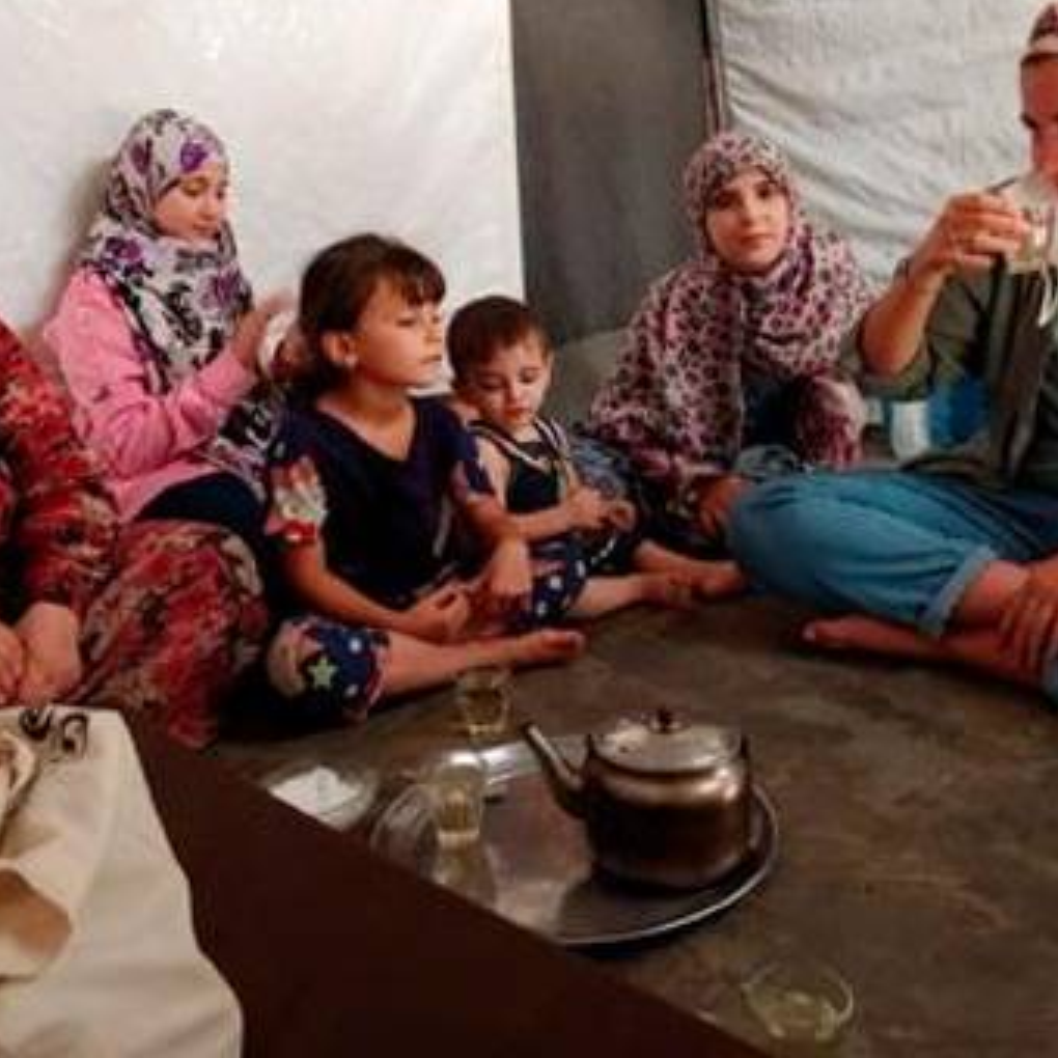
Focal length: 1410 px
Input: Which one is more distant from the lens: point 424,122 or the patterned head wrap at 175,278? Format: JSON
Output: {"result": "point 424,122"}
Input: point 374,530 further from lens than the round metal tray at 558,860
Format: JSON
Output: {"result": true}
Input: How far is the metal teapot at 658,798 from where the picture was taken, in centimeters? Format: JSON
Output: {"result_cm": 118.1}
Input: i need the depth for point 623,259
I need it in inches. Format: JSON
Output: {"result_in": 132.1}
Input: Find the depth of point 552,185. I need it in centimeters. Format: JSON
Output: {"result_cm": 316.2}
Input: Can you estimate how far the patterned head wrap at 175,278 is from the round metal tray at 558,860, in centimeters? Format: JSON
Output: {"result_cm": 126.5}
